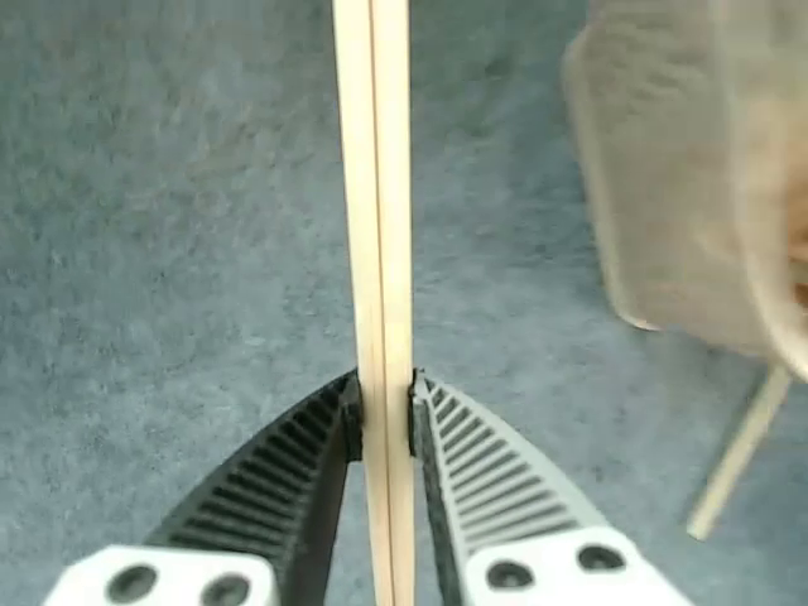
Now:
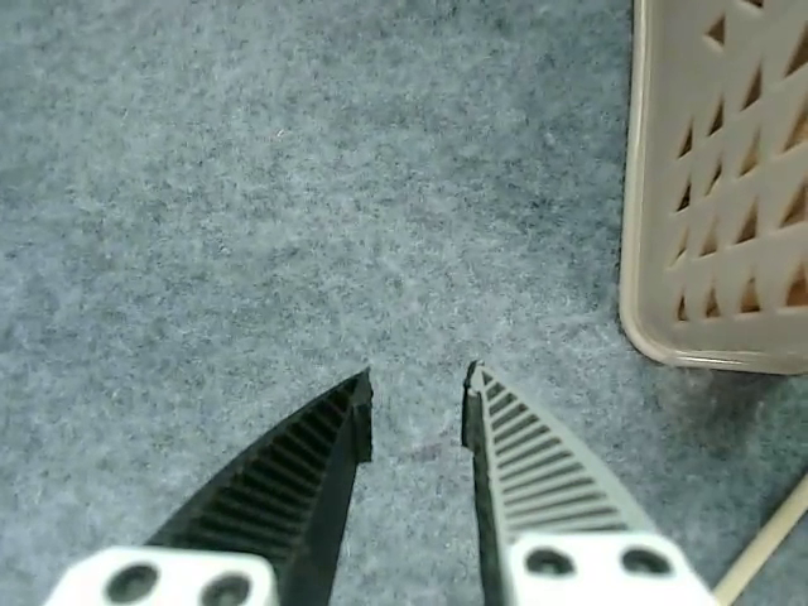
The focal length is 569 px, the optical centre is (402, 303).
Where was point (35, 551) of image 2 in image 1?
hidden
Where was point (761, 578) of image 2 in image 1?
[757, 453]
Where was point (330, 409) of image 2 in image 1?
on the gripper
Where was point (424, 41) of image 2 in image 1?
[430, 160]
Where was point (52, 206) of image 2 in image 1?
[237, 343]
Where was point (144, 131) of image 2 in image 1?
[274, 280]
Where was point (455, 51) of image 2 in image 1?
[451, 160]
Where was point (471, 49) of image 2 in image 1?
[462, 154]
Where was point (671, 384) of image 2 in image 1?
[661, 343]
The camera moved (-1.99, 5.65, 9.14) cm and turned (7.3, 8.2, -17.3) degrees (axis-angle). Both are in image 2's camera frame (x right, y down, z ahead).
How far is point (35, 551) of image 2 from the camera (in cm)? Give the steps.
In image 1: hidden, so can't triangulate
Depth ≈ 17.8 cm
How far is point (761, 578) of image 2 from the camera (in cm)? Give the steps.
In image 1: (757, 453)
Lens distortion: small
With the camera's turn undone = (757, 453) rotated by (-7.3, -8.2, 17.3) degrees = (600, 606)
Shift in x = 600 - 761 = -161 px
Pixels from centre = 600 - 402 = 198 px
Depth = (focal length × move right - pixels from centre × move ahead) / shift = (569 × (-1.99) - 198 × 9.14) / (-161) = (-1132.31 - 1809.72) / (-161) = -2942.03 / (-161) = 18.3 cm
